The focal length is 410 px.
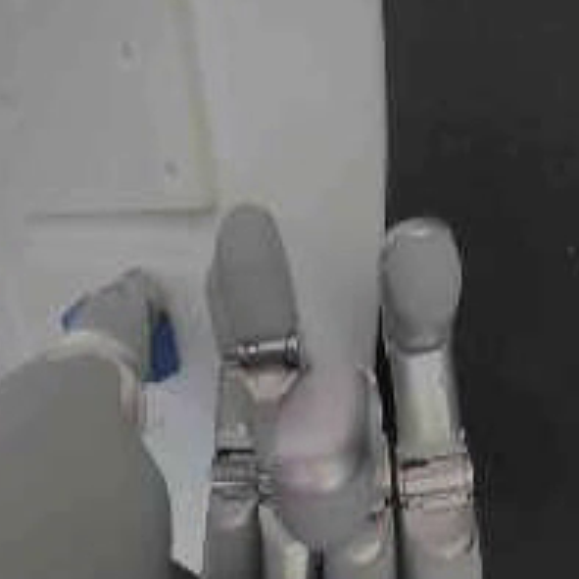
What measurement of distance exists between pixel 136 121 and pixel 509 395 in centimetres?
14.4

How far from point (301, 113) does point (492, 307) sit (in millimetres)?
72

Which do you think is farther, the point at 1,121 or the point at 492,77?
the point at 1,121

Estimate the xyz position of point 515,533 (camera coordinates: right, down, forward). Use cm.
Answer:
(9.7, 7.3, 14.1)

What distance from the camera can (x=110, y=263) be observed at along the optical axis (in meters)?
0.167

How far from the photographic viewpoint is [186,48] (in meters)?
0.115

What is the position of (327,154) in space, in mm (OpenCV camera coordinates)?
(12, -32, 118)

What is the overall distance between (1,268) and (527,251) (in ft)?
0.864

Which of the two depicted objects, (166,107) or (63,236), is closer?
(166,107)

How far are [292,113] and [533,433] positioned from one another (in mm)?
114

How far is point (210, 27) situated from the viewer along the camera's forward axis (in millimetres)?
112

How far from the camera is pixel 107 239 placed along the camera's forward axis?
0.529ft

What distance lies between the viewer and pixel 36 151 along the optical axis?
15.3cm

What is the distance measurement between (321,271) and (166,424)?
4.96 inches

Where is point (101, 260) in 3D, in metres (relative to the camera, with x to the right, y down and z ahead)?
(-0.083, -0.013, 0.168)

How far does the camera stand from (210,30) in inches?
4.42

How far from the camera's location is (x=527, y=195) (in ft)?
0.335

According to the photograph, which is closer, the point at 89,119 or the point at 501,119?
the point at 501,119

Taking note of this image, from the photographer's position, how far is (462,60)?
96 millimetres

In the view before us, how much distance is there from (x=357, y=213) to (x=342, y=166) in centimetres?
1.2

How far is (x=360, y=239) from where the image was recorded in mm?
125
